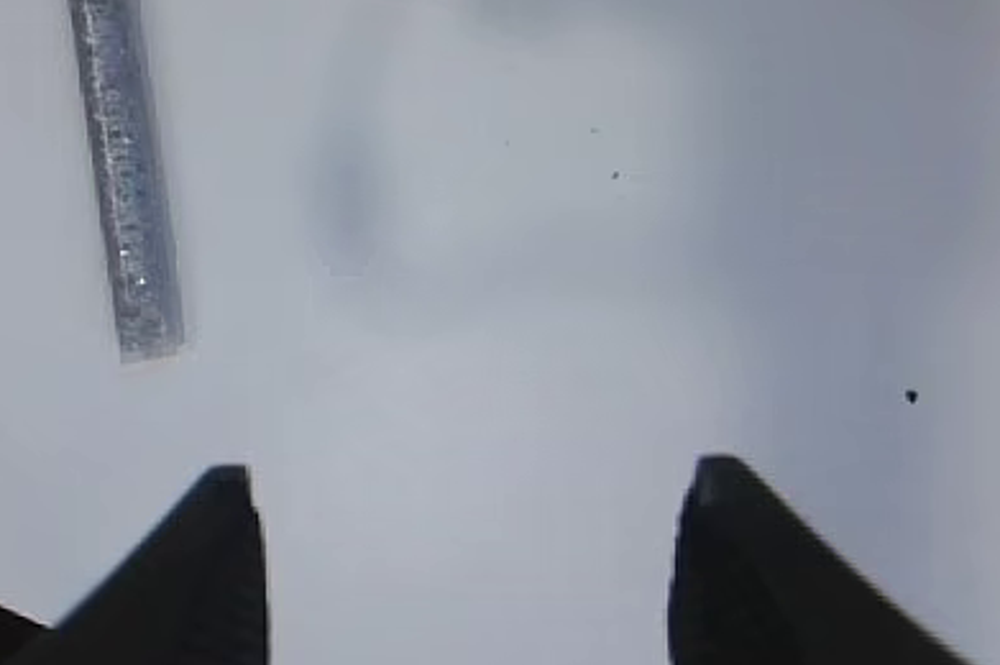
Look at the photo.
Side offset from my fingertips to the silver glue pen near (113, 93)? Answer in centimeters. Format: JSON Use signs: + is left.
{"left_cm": 8.2}

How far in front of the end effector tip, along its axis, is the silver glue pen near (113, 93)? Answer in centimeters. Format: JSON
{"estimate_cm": 19.8}

